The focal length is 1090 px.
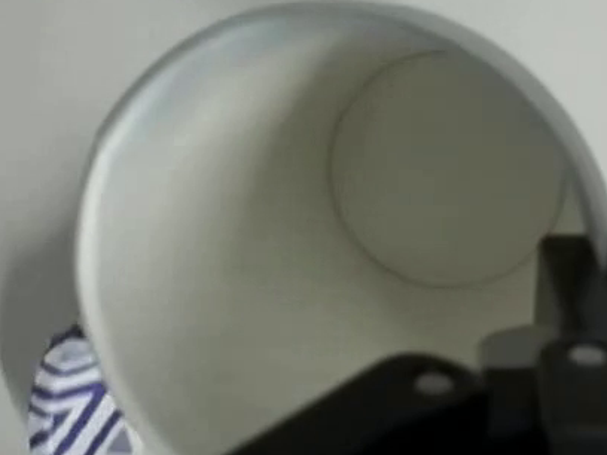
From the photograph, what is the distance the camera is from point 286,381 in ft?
0.74

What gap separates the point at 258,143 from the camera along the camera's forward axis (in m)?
0.23

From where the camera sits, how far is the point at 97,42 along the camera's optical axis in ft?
1.29

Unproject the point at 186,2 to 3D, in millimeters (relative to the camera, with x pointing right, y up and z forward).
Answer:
(-40, 78, 379)

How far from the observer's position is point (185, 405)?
0.687 feet

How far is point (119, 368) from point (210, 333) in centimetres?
2.4

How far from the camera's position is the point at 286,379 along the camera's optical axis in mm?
227

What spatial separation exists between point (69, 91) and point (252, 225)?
0.19 m

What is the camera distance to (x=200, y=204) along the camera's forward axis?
22.1 centimetres

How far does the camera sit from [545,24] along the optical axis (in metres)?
0.35

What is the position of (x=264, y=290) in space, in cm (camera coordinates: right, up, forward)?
(-0.8, -1.3, 23.4)

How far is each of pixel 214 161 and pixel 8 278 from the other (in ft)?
0.79

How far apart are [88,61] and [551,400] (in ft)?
1.01

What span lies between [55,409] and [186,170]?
21.7 cm

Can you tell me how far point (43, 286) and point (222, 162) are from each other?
23.1cm

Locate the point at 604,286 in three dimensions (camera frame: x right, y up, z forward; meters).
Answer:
(0.041, -0.008, 0.147)

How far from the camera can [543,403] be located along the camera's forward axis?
11.7 centimetres

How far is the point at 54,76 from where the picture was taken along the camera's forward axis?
40.3 centimetres
